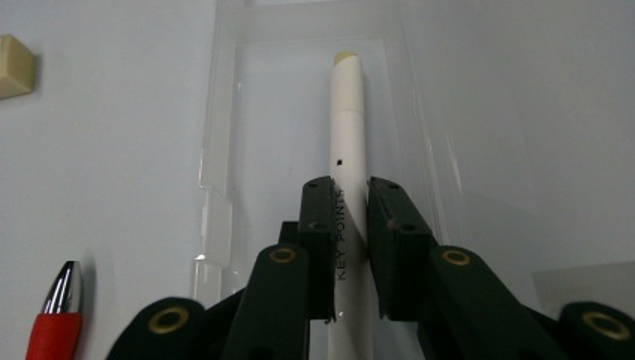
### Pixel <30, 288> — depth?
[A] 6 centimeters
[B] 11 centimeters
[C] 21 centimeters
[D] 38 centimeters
[B]

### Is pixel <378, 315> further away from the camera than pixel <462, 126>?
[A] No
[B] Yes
[A]

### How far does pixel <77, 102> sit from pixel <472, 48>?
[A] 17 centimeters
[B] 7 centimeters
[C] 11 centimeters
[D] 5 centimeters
[A]

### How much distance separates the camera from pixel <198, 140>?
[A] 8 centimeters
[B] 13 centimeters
[B]

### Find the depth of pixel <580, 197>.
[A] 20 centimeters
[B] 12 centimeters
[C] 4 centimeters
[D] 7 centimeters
[B]

